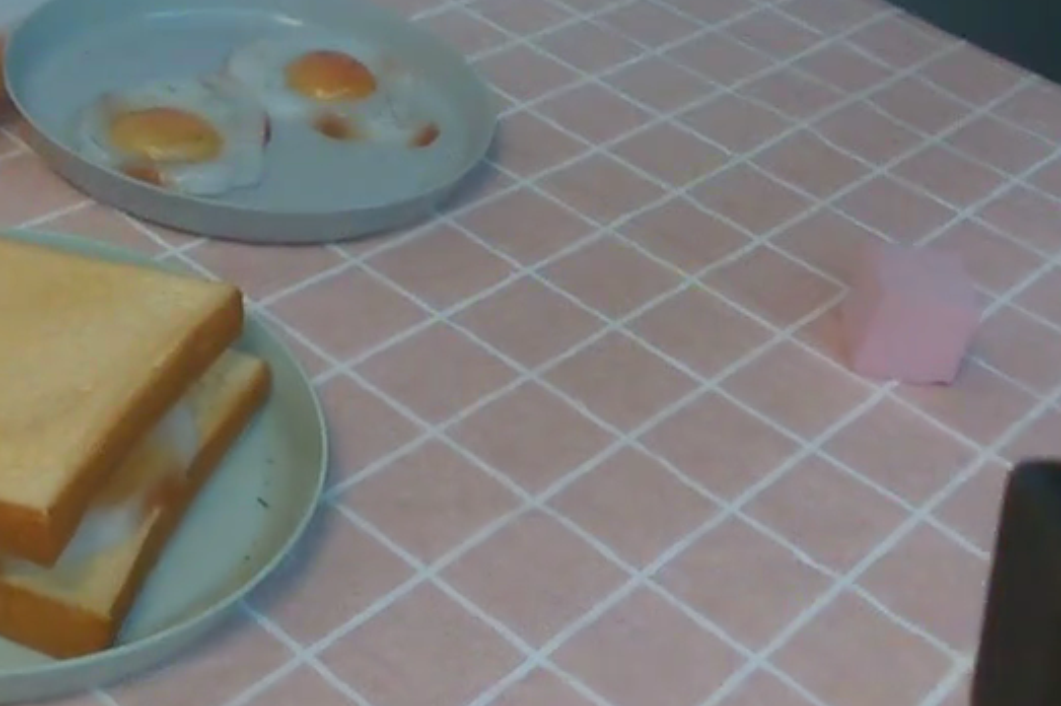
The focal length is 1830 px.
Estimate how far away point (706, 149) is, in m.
0.825
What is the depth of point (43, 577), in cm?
45.7
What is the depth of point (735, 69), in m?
0.913
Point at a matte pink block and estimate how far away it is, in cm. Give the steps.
Position in the image: (915, 303)
Edge pixels: (841, 306), (976, 323)
Size in pixels = sqrt((976 - 841)**2 + (323 - 306)**2) = 136 px
True size ~ 4.8 cm
Depth = focal length * true size / size in pixels = 1830 * 4.8 / 136 = 64.6 cm
